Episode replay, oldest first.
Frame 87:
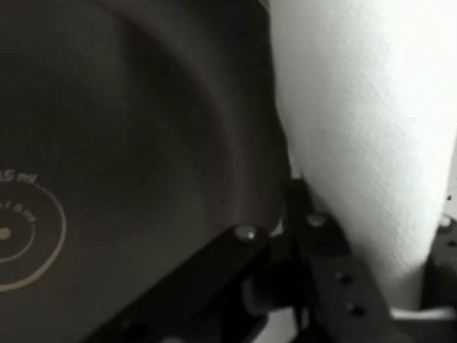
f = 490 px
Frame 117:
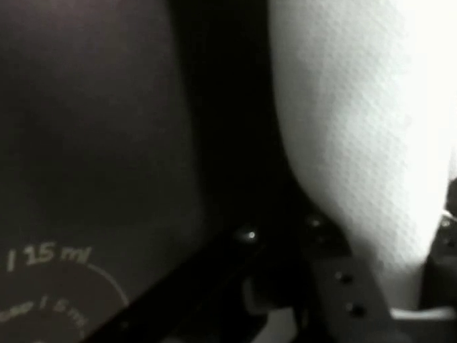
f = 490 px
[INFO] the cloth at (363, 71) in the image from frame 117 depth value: 11.5 cm
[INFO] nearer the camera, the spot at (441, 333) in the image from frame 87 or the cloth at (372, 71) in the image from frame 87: the spot at (441, 333) in the image from frame 87
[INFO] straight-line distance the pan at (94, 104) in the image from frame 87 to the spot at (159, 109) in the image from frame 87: 3.2 cm
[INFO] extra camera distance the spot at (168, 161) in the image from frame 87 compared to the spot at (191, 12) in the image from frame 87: 4.2 cm
